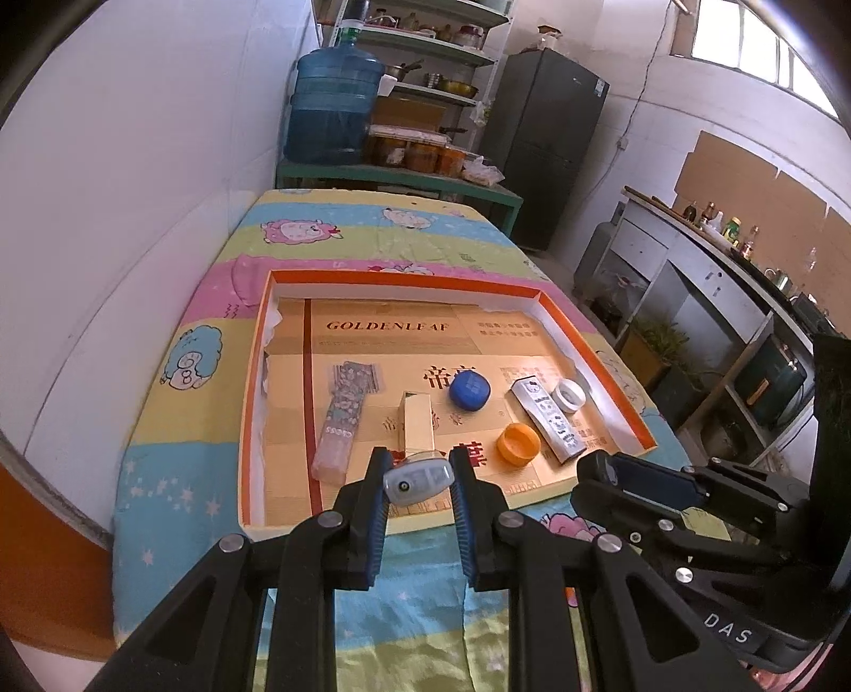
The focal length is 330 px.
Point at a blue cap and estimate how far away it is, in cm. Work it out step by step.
Location: (468, 390)
Edges: (451, 380), (487, 401)
Span in the image = √((487 - 451)² + (401 - 380)²) = 42 px
True span ≈ 3.0 cm
Depth = focal length × true span / span in the image = 330 × 3.0 / 42 = 23.6 cm
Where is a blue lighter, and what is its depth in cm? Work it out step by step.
Location: (416, 481)
Edges: (408, 461), (428, 499)
Span in the image = √((428 - 408)² + (499 - 461)²) = 43 px
True span ≈ 1.4 cm
Depth = focal length × true span / span in the image = 330 × 1.4 / 43 = 10.7 cm
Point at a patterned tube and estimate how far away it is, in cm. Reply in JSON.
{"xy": [343, 414], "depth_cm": 18.8}
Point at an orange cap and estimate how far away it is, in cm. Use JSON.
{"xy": [516, 445], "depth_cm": 22.0}
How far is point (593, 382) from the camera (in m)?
0.29
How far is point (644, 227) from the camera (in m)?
1.06
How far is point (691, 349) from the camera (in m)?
1.11
